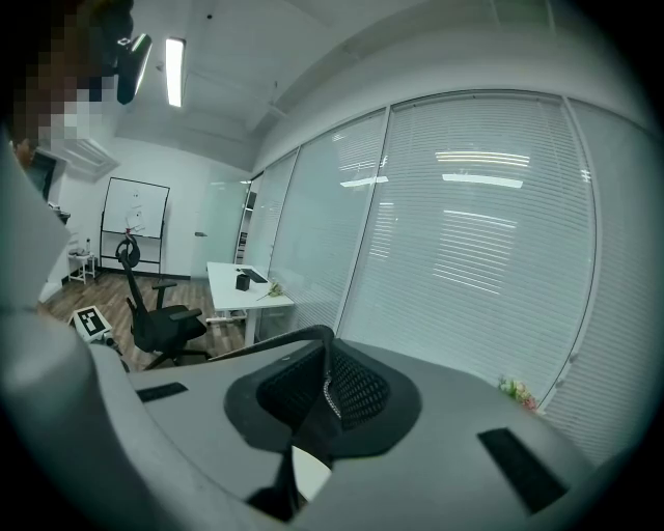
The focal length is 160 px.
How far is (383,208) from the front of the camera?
822 millimetres

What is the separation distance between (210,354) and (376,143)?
2.422 meters

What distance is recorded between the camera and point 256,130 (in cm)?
304.6

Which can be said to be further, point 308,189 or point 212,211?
point 212,211

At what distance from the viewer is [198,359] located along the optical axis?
1162 mm

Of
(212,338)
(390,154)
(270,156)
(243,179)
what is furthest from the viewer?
(243,179)

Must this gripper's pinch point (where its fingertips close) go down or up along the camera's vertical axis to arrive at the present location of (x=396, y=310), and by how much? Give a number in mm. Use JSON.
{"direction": "down", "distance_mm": 176}

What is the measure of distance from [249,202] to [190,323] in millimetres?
3185

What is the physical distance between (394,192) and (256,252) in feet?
6.512

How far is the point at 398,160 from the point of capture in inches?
30.18

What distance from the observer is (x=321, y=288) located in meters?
1.096

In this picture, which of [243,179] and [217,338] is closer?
[217,338]

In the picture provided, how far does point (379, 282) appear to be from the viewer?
80.1 cm

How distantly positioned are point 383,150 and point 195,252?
386.3 cm

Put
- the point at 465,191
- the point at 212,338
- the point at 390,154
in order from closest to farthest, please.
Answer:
the point at 465,191
the point at 390,154
the point at 212,338

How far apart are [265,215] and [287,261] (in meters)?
1.081

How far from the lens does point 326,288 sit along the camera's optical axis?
1.059 meters

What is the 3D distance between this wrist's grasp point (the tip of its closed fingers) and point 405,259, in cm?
71.2

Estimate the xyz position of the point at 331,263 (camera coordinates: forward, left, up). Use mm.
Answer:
(1049, 2, -2)

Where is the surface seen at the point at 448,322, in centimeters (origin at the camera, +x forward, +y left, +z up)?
(54.6, -48.9, -24.5)

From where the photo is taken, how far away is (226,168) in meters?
2.912

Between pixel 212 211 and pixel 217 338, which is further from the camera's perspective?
pixel 212 211

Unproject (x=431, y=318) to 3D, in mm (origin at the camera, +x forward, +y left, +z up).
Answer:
(600, -435, -242)

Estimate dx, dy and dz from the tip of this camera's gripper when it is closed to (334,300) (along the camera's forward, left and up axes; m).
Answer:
(0.887, -0.025, -0.183)

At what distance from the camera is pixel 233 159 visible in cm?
297.6

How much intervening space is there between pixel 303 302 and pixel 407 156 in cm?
122.7

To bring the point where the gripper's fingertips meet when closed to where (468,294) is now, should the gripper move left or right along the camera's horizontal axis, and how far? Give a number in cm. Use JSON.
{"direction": "right", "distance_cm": 55.6}
